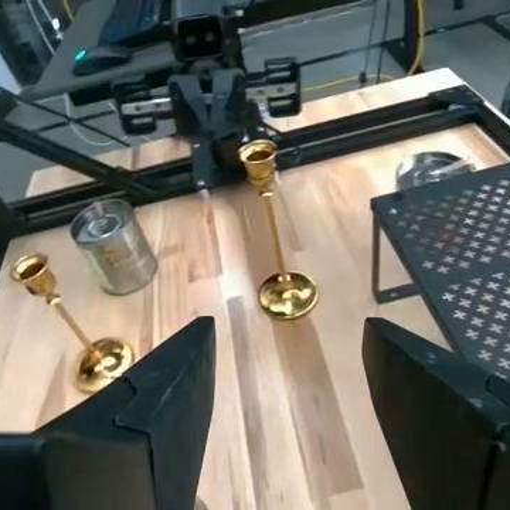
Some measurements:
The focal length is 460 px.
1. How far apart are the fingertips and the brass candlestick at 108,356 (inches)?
17 in
